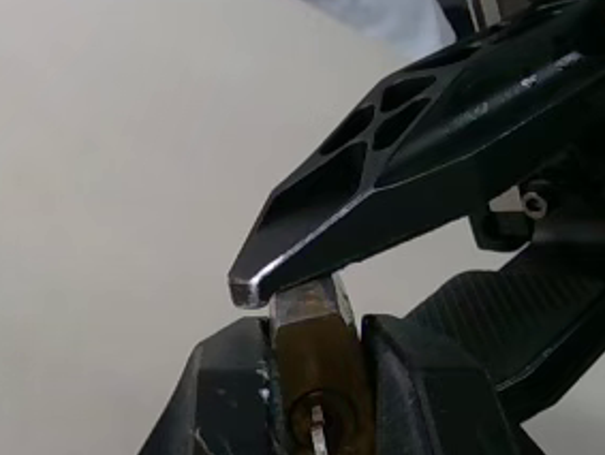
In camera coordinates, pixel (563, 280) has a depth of 14.1 cm.
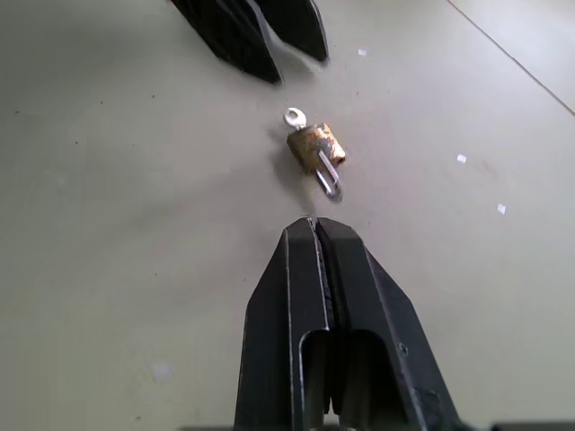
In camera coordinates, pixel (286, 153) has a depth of 19.1 cm.
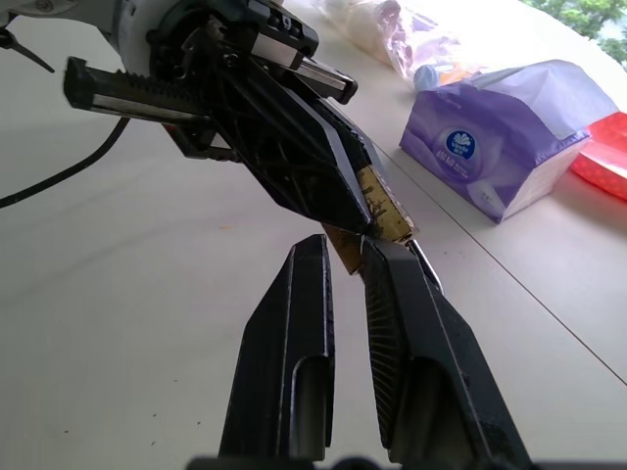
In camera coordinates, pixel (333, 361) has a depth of 6.3 cm.
